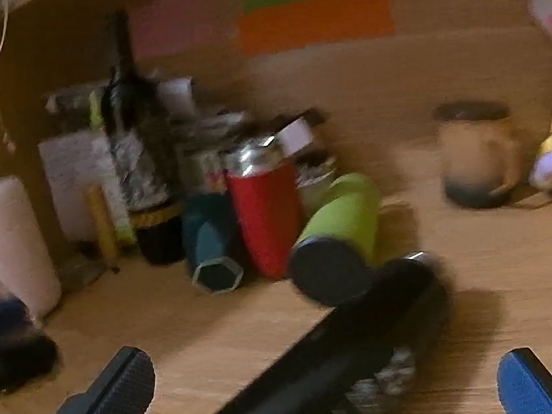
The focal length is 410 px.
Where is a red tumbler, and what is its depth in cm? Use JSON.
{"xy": [265, 216], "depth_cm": 34.7}
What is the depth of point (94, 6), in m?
0.417
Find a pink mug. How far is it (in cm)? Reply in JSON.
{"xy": [9, 247], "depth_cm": 31.9}
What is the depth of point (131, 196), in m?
0.405
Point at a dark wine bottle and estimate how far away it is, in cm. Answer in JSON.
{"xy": [138, 144], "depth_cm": 38.1}
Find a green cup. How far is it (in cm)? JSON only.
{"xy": [337, 234], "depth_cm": 30.0}
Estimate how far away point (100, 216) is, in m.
0.451
